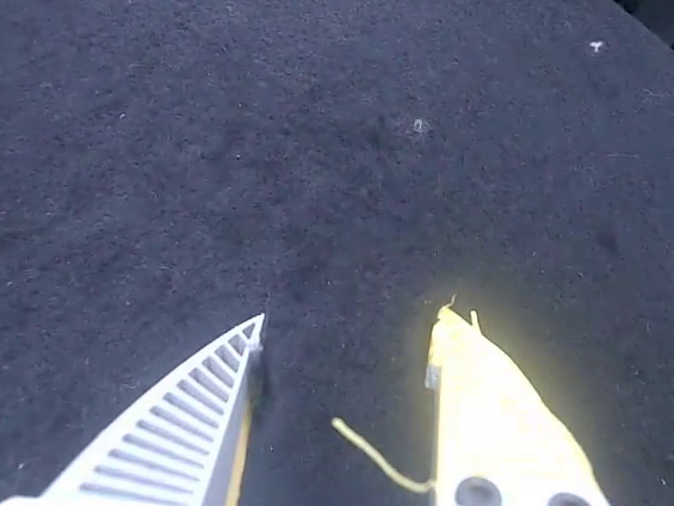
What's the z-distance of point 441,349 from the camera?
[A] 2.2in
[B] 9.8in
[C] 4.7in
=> C
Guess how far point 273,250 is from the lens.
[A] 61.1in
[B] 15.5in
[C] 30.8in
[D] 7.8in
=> D
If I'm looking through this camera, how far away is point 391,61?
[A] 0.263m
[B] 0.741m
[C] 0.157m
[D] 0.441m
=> A
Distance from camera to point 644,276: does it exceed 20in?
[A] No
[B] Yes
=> A
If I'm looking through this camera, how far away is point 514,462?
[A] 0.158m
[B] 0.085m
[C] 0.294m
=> B
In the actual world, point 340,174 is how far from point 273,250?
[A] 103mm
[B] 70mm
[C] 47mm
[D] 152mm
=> C
